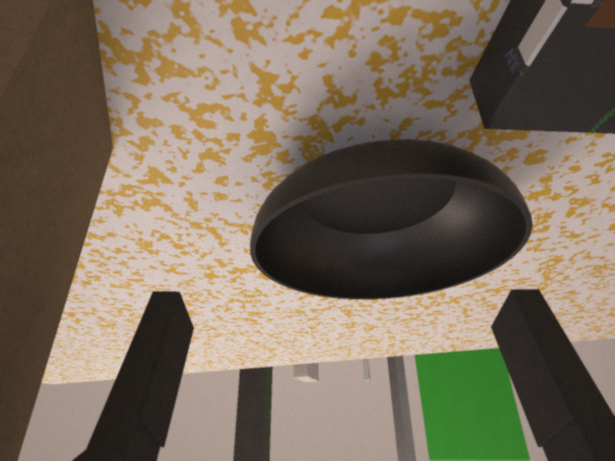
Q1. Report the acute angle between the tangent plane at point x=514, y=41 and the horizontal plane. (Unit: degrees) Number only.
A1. 90

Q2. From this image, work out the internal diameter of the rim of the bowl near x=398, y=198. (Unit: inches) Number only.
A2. 4.7

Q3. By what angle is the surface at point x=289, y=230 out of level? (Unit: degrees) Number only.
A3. 40

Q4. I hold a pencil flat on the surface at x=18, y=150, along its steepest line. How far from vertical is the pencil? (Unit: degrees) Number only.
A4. 0

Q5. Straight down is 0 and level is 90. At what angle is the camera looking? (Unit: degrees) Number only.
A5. 61

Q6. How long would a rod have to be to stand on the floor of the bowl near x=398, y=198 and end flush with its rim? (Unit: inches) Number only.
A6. 1.3

